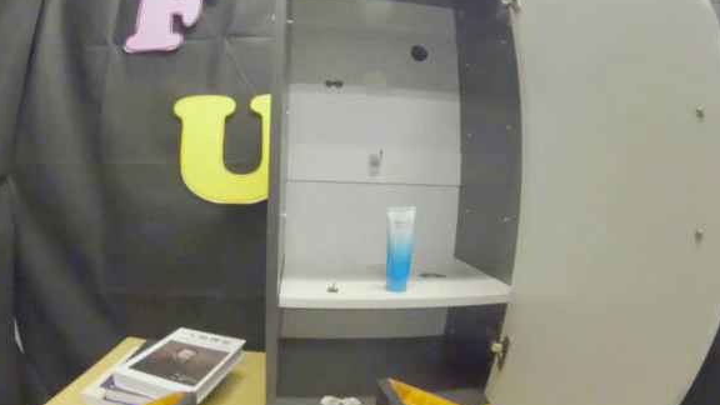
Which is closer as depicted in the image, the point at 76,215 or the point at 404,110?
the point at 404,110

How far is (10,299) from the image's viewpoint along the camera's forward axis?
31.28 inches

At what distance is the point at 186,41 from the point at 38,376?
131.7cm

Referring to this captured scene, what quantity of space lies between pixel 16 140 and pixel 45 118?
0.126 meters

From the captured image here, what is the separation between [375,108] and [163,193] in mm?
641

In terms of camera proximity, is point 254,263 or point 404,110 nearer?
point 404,110

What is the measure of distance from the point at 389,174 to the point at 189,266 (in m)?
0.636

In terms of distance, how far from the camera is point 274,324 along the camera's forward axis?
1.693 ft

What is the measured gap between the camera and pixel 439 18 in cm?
76.6

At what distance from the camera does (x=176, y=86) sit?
1012 mm

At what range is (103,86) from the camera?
3.099 ft

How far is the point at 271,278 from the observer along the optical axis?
515mm

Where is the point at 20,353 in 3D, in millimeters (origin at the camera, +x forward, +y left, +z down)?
(805, 1001, 544)

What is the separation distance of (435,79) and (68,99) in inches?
40.24

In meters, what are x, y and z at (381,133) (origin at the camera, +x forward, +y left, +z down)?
(0.764, -0.045, -0.151)

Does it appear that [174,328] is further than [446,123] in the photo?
Yes

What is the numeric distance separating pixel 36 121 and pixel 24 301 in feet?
2.084

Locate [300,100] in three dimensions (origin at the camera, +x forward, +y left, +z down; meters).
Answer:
(0.714, 0.106, -0.215)

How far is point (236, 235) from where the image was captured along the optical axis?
1048 mm

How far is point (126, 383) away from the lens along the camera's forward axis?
604mm

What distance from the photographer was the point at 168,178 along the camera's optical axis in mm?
999
